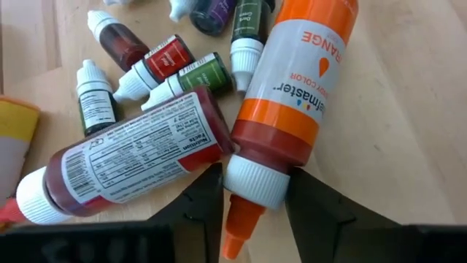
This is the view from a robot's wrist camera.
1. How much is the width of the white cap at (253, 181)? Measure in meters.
0.014 meters
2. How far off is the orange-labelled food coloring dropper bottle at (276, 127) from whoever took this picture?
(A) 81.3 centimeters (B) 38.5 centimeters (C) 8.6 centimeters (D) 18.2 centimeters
(C) 8.6 centimeters
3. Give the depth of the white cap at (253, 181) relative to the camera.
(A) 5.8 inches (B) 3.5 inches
(B) 3.5 inches
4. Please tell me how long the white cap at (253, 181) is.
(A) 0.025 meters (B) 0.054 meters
(A) 0.025 meters
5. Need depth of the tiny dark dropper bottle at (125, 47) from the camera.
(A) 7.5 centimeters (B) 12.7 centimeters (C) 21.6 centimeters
(B) 12.7 centimeters
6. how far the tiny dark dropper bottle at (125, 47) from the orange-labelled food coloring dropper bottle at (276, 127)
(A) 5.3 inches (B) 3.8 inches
(B) 3.8 inches
